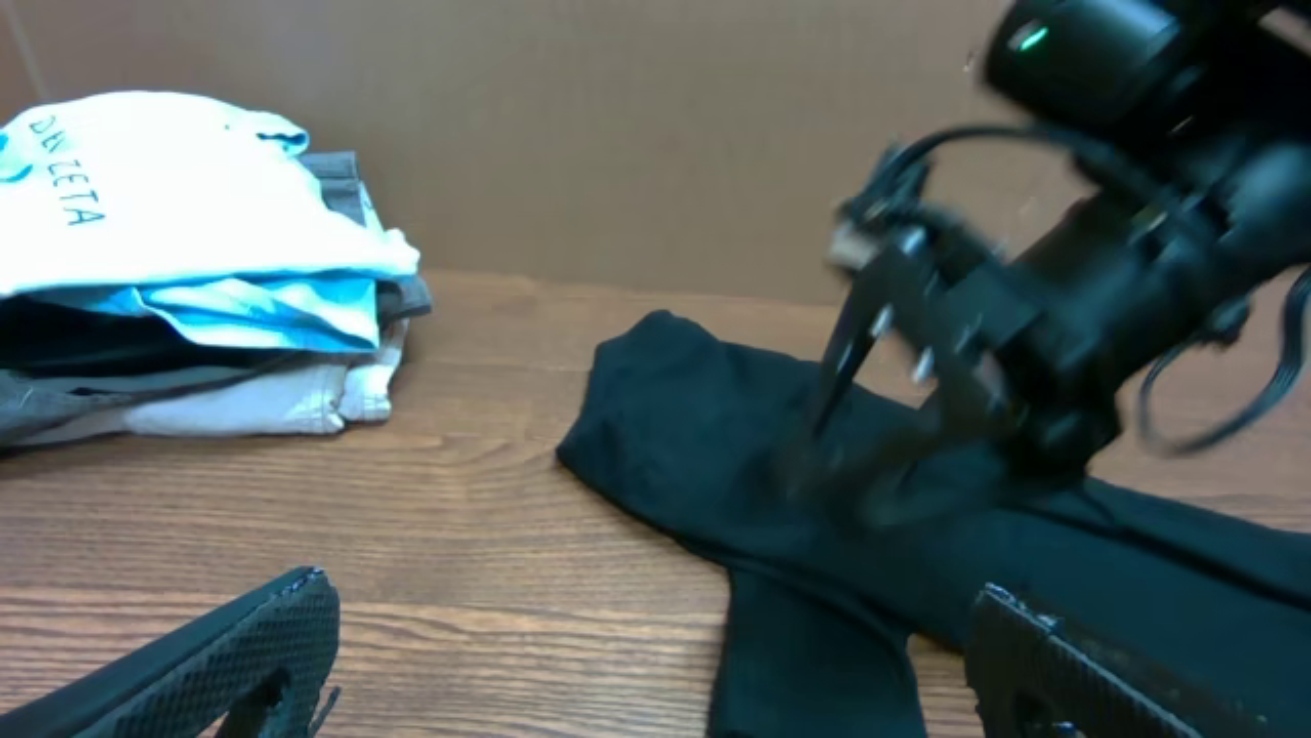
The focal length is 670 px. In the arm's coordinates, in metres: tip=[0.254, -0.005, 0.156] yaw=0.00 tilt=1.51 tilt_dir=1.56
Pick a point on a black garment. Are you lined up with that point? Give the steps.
Black garment: at (1176, 577)
Where the gripper would land, going straight down: below the picture
Error right in the picture ≈ 0.306 m
Error up in the picture ≈ 0.191 m
Picture right, in the arm's axes = (cos(yaw), sin(yaw)) = (cos(0.00), sin(0.00)) = (1.000, 0.000)
Picture up, in the arm's axes = (-sin(yaw), cos(yaw)) = (0.000, 1.000)
Move = error right × picture right + error up × picture up = 0.306 × (1.000, 0.000) + 0.191 × (0.000, 1.000) = (0.306, 0.191) m
New position = tip + move = (0.254, -0.005) + (0.306, 0.191) = (0.560, 0.186) m
Distance to move = √(0.306² + 0.191²) = 0.361 m
Lined up (within 0.02 m)? 0.361 ≥ 0.02, so no
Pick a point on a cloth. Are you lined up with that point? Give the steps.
Cloth: at (166, 197)
Where the gripper would land, going straight down: below the picture
Error right in the picture ≈ -0.244 m
Error up in the picture ≈ 0.265 m
Picture right, in the arm's axes = (cos(yaw), sin(yaw)) = (cos(0.00), sin(0.00)) = (1.000, 0.000)
Picture up, in the arm's axes = (-sin(yaw), cos(yaw)) = (0.000, 1.000)
Move = error right × picture right + error up × picture up = -0.244 × (1.000, 0.000) + 0.265 × (0.000, 1.000) = (-0.244, 0.265) m
New position = tip + move = (0.254, -0.005) + (-0.244, 0.265) = (0.010, 0.260) m
Distance to move = √((-0.244)² + 0.265²) = 0.360 m
Lined up (within 0.02 m)? 0.360 ≥ 0.02, so no
